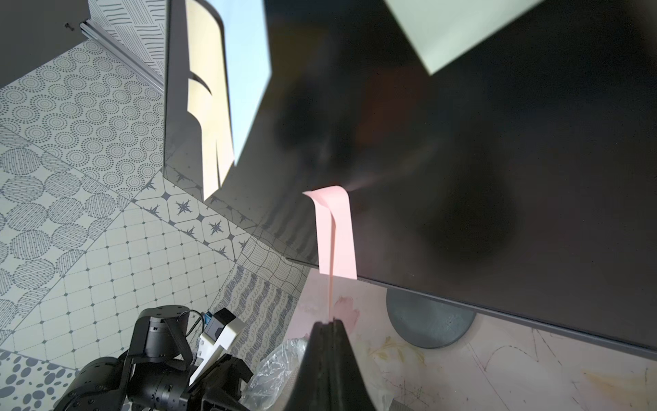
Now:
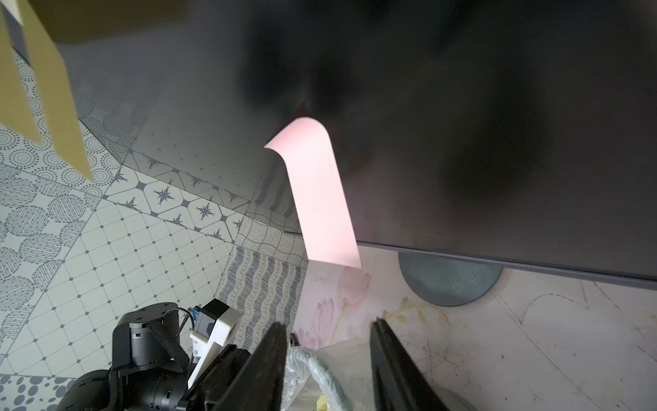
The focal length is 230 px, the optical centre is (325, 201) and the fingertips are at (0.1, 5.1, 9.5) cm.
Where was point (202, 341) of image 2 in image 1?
[209, 343]
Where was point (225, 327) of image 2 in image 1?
[232, 334]
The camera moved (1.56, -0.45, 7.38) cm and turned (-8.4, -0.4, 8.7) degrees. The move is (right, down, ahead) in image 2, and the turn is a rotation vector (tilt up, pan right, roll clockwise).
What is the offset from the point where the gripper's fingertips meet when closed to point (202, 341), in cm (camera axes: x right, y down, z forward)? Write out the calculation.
Same point in image 1: (209, 343)
Lens distortion: small
With the camera's turn undone = (209, 343) rotated by (8.4, 0.4, -8.7) degrees = (238, 314)
Parallax in x = 238 - 202 = 36 px
Pixels from centre = 238 - 325 = -87 px
Depth = (focal length * move right - pixels from centre * move ahead) / parallax = (230 * 1.56 - (-87) * 7.38) / 36 = (358.8 - (-642.06)) / 36 = 1000.86 / 36 = 27.8 cm
Right of the camera: about -14.8 cm
Down from the camera: about 15.8 cm
Offset = (right, down, depth) - fingertips = (-14.8, 15.8, 27.8) - (0.1, 5.1, 9.5) = (-14.9, 10.7, 18.3) cm
Is that point where the fingertips would close? no
